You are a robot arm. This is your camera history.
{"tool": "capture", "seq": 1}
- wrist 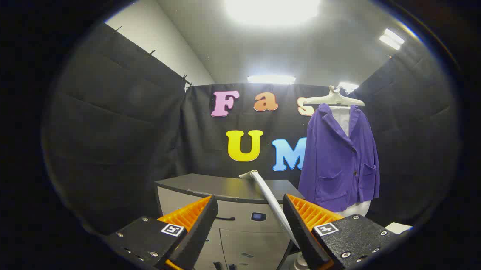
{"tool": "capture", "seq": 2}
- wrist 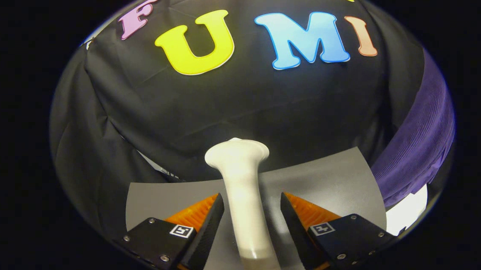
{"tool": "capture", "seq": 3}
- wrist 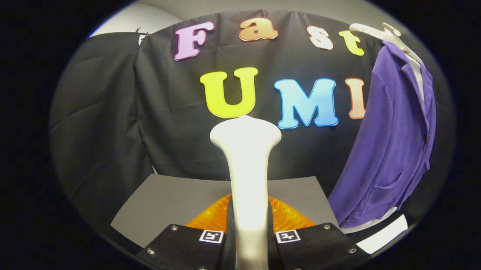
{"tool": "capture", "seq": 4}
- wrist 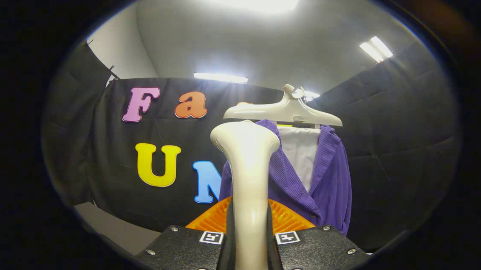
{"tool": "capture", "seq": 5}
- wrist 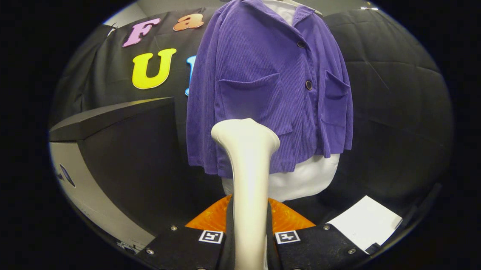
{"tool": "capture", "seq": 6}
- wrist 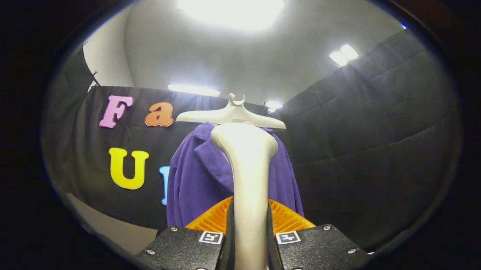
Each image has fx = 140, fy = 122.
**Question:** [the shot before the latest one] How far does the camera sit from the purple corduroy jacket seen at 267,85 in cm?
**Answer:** 24.6

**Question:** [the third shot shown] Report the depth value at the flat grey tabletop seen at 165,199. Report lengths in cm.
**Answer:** 29.9

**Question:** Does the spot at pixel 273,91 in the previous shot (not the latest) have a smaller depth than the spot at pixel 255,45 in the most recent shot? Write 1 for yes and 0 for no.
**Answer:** 1

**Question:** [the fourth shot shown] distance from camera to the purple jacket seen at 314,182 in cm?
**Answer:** 27.3

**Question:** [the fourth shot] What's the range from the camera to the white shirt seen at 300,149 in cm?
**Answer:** 31.8

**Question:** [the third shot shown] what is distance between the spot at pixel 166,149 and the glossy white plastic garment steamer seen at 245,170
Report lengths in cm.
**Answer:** 80.3

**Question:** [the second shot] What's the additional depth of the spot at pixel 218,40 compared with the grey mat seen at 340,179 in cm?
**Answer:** 23.8

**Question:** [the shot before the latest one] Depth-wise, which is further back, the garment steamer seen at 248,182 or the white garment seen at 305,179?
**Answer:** white garment

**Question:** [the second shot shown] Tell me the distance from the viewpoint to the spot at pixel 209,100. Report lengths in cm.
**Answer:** 55.9

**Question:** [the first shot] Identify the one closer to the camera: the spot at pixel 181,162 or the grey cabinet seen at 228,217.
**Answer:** grey cabinet seen at 228,217

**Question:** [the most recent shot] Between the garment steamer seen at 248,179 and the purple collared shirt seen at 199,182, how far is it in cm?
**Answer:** 22.3

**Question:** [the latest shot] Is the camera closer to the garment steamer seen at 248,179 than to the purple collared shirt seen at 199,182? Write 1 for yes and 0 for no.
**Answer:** 1

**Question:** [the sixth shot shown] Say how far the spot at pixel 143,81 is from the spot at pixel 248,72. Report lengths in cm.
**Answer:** 207.9

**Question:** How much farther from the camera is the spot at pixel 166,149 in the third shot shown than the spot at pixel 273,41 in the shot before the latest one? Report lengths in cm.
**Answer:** 54.3

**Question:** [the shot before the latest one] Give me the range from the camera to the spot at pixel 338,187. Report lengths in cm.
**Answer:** 63.8

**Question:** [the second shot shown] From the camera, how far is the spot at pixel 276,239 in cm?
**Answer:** 13.6

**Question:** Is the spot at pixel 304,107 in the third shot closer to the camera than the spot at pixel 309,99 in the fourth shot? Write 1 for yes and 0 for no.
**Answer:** 1

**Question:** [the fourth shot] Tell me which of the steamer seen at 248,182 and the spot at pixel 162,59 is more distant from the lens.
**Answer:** spot at pixel 162,59

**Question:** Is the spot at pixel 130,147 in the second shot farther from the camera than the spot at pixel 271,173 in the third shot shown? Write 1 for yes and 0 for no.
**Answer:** 0

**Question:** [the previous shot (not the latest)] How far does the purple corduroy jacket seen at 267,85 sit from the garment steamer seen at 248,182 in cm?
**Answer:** 20.7

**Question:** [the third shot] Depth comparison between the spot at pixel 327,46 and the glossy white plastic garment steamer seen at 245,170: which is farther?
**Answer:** spot at pixel 327,46

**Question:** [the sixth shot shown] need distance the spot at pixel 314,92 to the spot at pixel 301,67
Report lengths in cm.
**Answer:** 165.6

